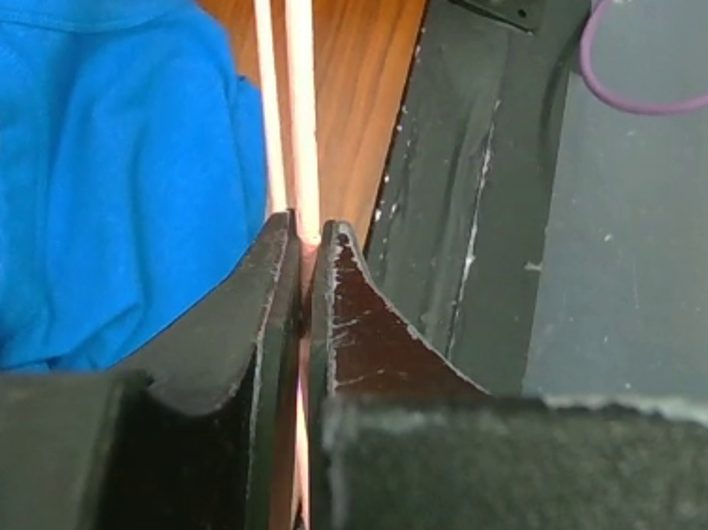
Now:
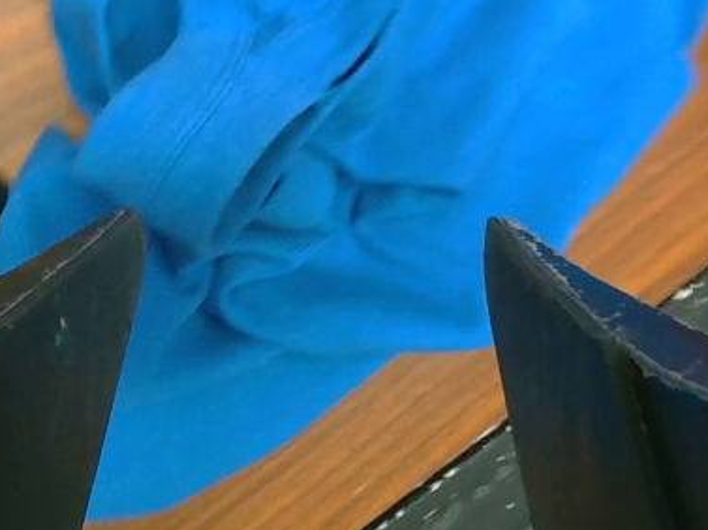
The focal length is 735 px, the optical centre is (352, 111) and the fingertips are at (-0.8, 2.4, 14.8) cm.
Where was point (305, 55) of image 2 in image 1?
out of view
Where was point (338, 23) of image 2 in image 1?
out of view
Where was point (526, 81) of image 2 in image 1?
[126, 201]
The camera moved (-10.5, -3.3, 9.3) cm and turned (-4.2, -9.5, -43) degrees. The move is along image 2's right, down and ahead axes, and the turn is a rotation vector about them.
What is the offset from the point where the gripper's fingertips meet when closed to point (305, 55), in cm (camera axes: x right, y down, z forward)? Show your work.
Same point in image 1: out of view, so can't triangulate
Estimated depth ≈ 22.5 cm
Right of the camera = (x - centre x) * depth / focal length = (305 - 352) * 22.5 / 735 = -1.4 cm
Down from the camera = (y - centre y) * depth / focal length = (55 - 111) * 22.5 / 735 = -1.7 cm
Offset = (right, down, depth) - fingertips = (-1.4, -1.7, 22.5) - (-0.8, 2.4, 14.8) = (-0.6, -4.1, 7.7) cm
Between the fingers? no
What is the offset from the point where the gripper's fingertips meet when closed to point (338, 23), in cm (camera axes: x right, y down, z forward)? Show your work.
Same point in image 1: out of view, so can't triangulate
Estimated depth ≈ 24.2 cm
Right of the camera = (x - centre x) * depth / focal length = (338 - 352) * 24.2 / 735 = -0.5 cm
Down from the camera = (y - centre y) * depth / focal length = (23 - 111) * 24.2 / 735 = -2.9 cm
Offset = (right, down, depth) - fingertips = (-0.5, -2.9, 24.2) - (-0.8, 2.4, 14.8) = (0.3, -5.3, 9.4) cm
Between the fingers? no
